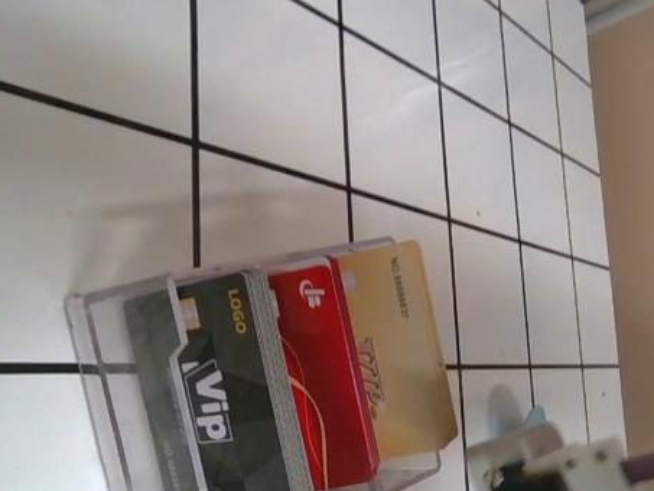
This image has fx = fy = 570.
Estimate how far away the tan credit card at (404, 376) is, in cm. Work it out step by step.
True span ≈ 8.5 cm
Edge pixels: (377, 248), (421, 452)
Span in the image = sqrt((421 - 377)^2 + (452 - 248)^2) = 209 px
Depth = focal length * true span / span in the image = 570 * 8.5 / 209 = 23.2 cm
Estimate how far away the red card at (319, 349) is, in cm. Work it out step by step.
True span ≈ 8.5 cm
Edge pixels: (302, 267), (349, 484)
Span in the image = sqrt((349 - 302)^2 + (484 - 267)^2) = 222 px
Depth = focal length * true span / span in the image = 570 * 8.5 / 222 = 21.8 cm
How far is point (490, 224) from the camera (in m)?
0.43
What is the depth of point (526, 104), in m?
0.50
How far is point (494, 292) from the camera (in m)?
0.42
